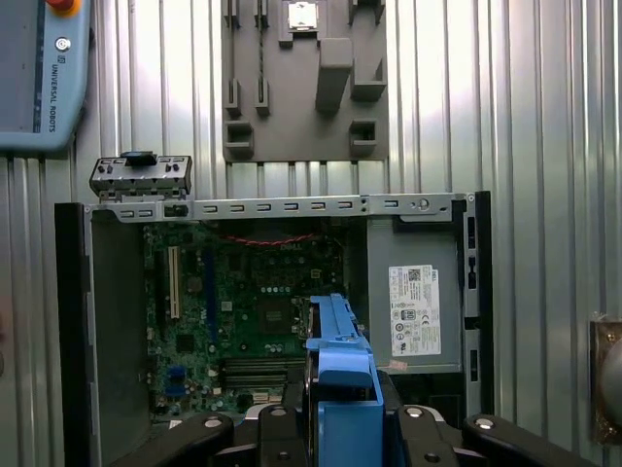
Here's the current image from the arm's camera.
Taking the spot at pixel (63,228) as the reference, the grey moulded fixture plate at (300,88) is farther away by 0.165 m.
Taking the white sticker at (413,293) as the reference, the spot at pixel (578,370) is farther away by 0.162 m.
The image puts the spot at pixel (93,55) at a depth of 0.484 m.
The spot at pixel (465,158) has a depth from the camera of 0.489 m.
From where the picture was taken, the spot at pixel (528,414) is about 0.492 m away.
